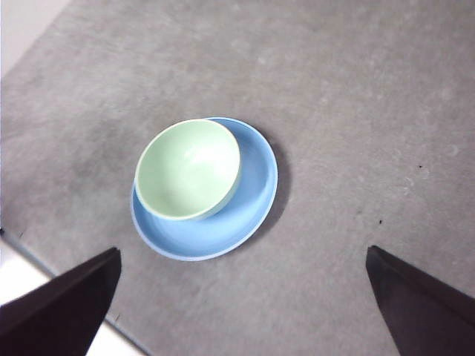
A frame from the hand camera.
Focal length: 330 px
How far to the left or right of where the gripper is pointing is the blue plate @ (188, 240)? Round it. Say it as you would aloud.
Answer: Left by seven centimetres
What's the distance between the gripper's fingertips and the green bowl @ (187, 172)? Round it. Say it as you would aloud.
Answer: Thirty-four centimetres
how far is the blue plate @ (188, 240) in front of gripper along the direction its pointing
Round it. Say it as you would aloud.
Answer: Twenty-five centimetres
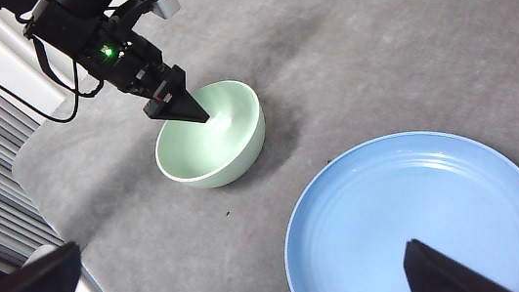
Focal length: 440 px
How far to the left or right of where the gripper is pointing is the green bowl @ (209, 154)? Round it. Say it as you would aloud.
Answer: Left by four centimetres
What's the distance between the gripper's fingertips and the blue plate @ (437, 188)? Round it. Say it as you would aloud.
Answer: Twenty-nine centimetres
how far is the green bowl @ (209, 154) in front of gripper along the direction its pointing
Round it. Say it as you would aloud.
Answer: Thirty-nine centimetres
